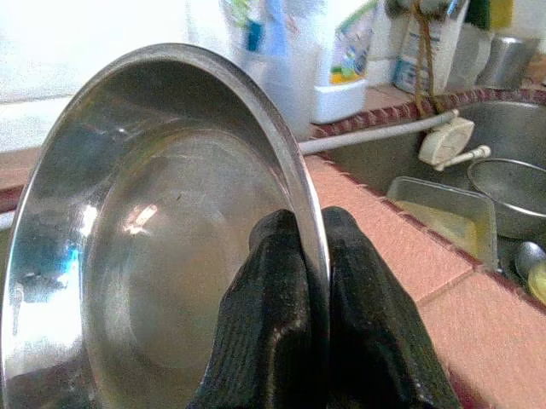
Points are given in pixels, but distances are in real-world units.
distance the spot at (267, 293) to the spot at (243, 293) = 0.6 cm.
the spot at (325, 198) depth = 25.7 cm.
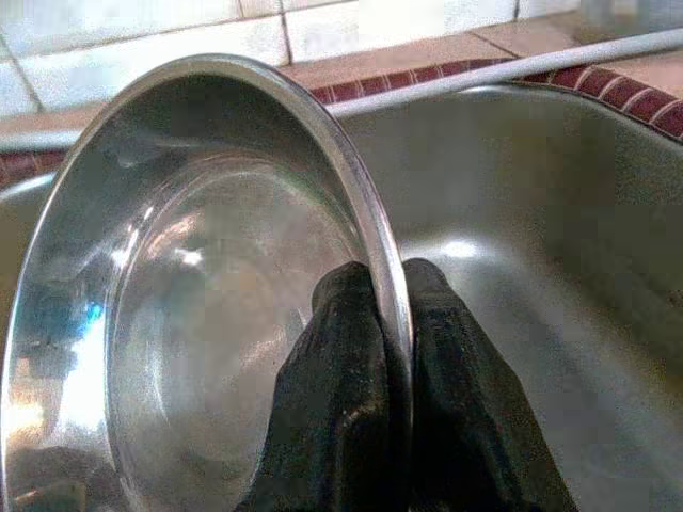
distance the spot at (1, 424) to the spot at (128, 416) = 4.2 cm.
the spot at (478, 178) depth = 31.5 cm.
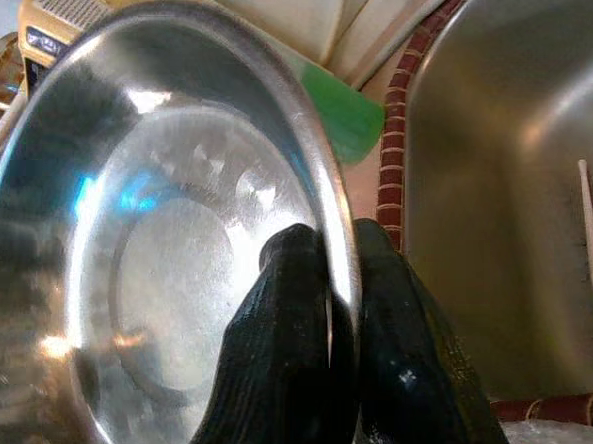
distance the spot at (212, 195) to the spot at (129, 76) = 5.1 cm.
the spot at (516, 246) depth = 30.6 cm.
